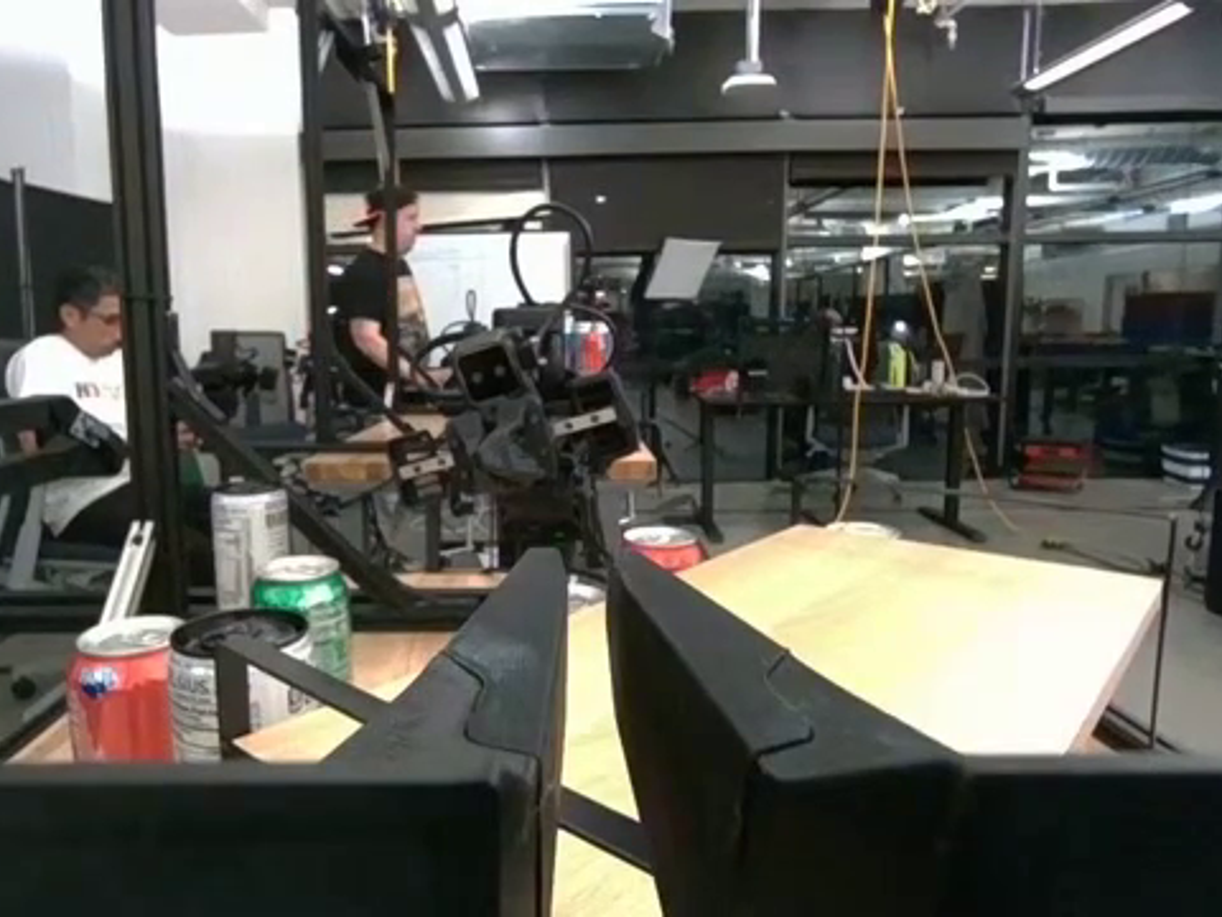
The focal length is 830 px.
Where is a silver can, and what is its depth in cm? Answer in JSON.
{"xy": [250, 505], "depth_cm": 63.2}
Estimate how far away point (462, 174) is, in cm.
422.8
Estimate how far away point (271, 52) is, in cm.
375.2
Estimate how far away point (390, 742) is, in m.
0.06
